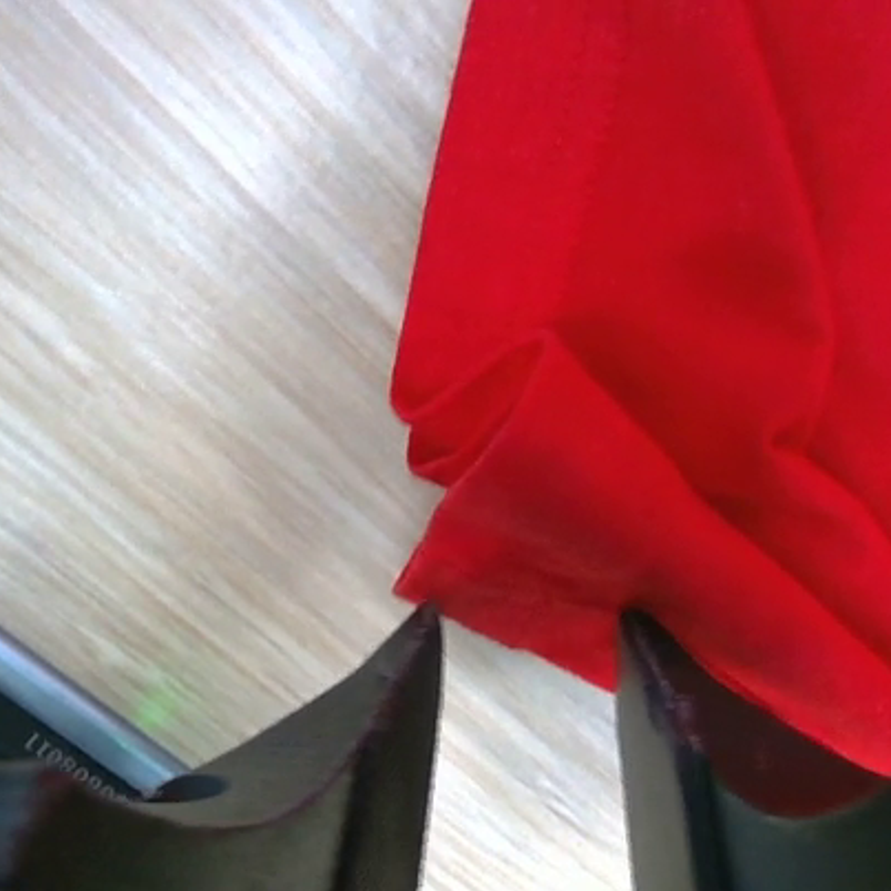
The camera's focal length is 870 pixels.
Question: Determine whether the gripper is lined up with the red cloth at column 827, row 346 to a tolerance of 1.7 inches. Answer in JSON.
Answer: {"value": false}

